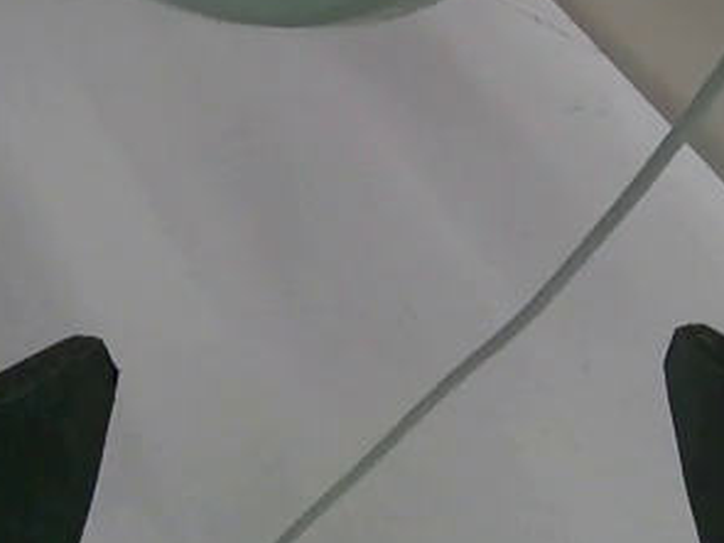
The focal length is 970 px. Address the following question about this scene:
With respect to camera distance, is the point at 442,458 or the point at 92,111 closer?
the point at 442,458

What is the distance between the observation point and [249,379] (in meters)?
0.459

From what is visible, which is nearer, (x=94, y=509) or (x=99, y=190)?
(x=94, y=509)

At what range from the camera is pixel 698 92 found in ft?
2.114

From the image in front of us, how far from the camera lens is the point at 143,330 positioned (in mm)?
461

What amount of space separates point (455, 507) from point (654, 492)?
0.106 meters

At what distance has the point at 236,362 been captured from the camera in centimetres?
46.3

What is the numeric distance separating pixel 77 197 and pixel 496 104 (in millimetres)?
281

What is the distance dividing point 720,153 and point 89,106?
16.40 inches

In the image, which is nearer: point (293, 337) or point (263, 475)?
point (263, 475)

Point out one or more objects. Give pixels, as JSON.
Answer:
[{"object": "thin pale-green cable", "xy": [614, 222]}]

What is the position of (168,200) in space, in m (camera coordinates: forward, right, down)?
(0.514, -0.101, -0.038)

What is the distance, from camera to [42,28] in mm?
575

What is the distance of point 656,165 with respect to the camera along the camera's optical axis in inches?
24.37

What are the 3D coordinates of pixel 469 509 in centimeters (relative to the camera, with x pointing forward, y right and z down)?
(44.3, 4.9, 10.8)

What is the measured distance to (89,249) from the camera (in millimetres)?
482

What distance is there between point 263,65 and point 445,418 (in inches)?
10.23

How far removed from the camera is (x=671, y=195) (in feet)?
2.047
